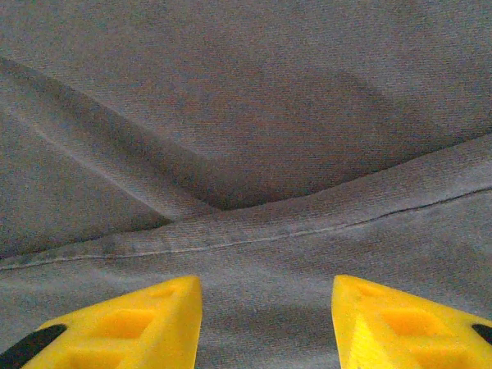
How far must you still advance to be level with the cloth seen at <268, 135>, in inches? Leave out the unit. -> 2.3
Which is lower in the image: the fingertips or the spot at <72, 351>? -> the spot at <72, 351>
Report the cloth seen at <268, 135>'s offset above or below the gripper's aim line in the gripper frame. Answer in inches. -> 1.0 up
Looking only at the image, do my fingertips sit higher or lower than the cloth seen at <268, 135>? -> lower
